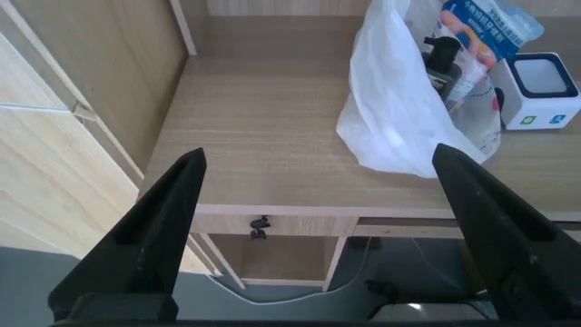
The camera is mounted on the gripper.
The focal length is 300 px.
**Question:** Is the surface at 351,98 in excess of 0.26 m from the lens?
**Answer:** yes

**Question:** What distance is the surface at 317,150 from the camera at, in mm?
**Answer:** 458 mm

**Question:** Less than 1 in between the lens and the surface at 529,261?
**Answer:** no

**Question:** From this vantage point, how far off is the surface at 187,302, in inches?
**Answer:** 40.0 in

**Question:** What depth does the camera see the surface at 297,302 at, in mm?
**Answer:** 1006 mm

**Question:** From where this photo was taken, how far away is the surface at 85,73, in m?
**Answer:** 0.361 m

